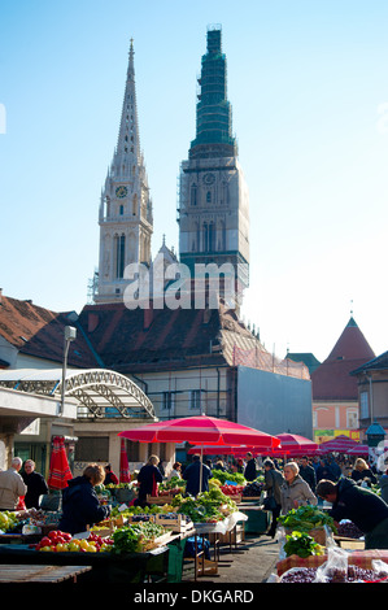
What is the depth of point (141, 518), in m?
9.789
